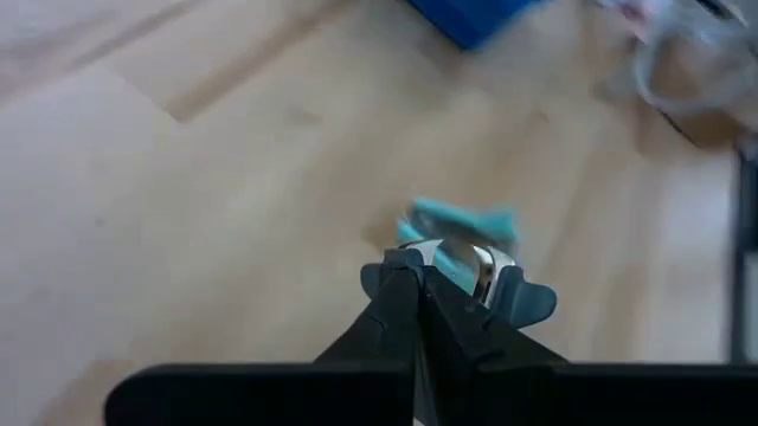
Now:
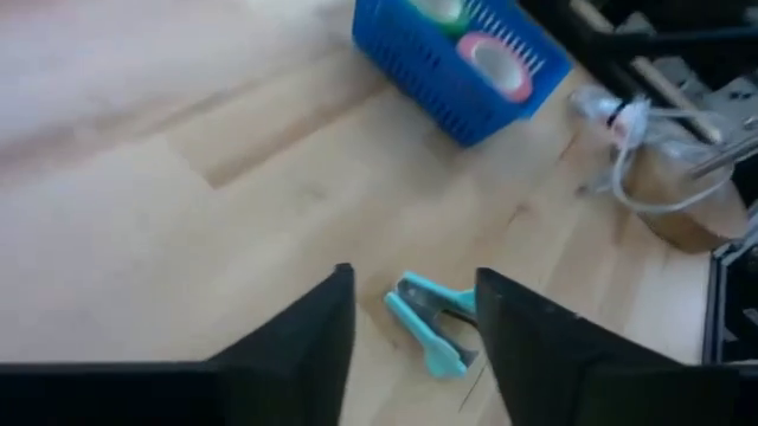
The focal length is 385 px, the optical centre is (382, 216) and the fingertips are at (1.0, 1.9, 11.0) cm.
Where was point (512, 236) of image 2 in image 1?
[526, 147]
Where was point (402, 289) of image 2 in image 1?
[414, 219]
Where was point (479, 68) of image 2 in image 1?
out of view
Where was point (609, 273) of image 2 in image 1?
[633, 181]
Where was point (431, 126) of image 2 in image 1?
[427, 28]
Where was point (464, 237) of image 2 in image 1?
[474, 152]
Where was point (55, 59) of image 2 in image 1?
out of view
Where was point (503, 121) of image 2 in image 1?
[509, 16]
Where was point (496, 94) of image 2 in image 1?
out of view
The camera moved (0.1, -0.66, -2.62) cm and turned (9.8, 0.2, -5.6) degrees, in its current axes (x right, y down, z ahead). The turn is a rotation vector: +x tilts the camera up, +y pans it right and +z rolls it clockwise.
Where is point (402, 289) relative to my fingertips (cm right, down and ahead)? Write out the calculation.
Match in image 1: (414, 219)
Lens distortion: small
With the camera's turn undone = (414, 219) rotated by (-9.8, -0.2, 5.6) degrees = (409, 289)
Shift in x = 409 - 402 = 7 px, too small to triangulate
Depth by eye ~ 20.6 cm
Right of the camera = (x - centre x) * depth / focal length = (402 - 382) * 20.6 / 385 = 1.1 cm
Down from the camera = (y - centre y) * depth / focal length = (289 - 216) * 20.6 / 385 = 3.9 cm
From the fingertips = (right, down, depth) - fingertips = (1.1, 3.9, 20.6) - (1.0, 1.9, 11.0) = (0.1, 2.0, 9.6) cm
If I closed now, would that point be between the fingertips? no
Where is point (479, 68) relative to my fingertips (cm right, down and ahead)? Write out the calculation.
Match in image 1: out of view, so can't triangulate
Depth by eye ~ 27.1 cm
Right of the camera = (x - centre x) * depth / focal length = (479 - 382) * 27.1 / 385 = 6.8 cm
Down from the camera = (y - centre y) * depth / focal length = (68 - 216) * 27.1 / 385 = -10.4 cm
From the fingertips = (right, down, depth) - fingertips = (6.8, -10.4, 27.1) - (1.0, 1.9, 11.0) = (5.8, -12.3, 16.1) cm
If I closed now, would that point be between the fingertips? no
